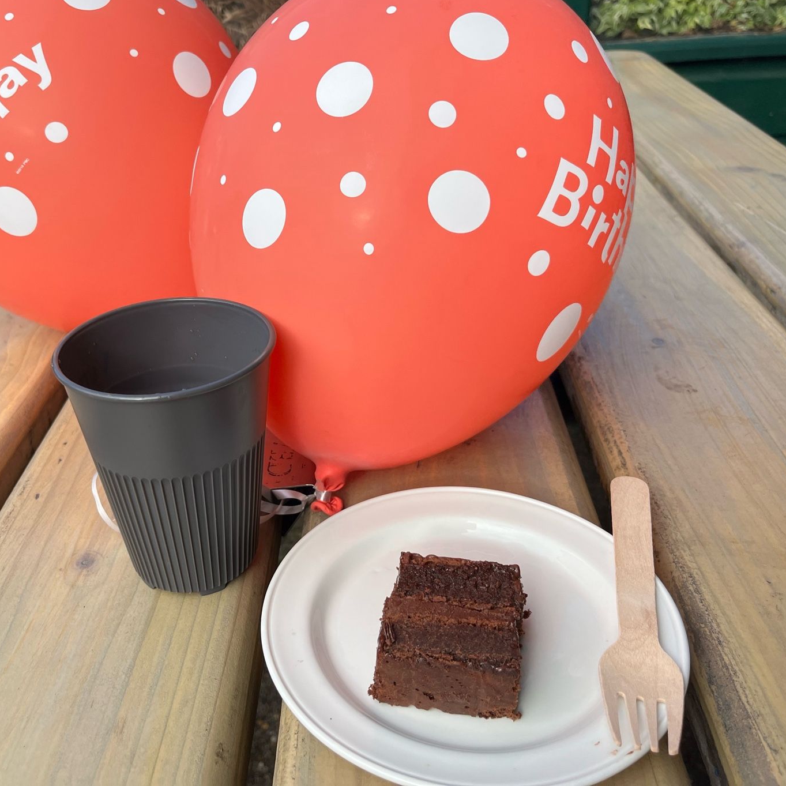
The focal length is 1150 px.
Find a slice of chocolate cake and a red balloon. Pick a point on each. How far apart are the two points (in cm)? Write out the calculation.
Slice of chocolate cake: at (452, 637), depth ~ 46.8 cm
Red balloon: at (413, 200), depth ~ 50.1 cm
Difference across the image ~ 18.2 cm
Depth difference = 50.1 - 46.8 = 3.3 cm
Distance = sqrt(difference across the image**2 + depth difference**2) = sqrt(18.2**2 + 3.3**2) = 18.5 cm
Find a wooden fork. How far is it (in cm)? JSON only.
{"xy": [636, 624], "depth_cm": 47.3}
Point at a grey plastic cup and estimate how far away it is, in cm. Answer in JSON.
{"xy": [175, 432], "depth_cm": 48.3}
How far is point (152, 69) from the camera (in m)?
0.635
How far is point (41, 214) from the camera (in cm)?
64.4
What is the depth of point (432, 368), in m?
0.532
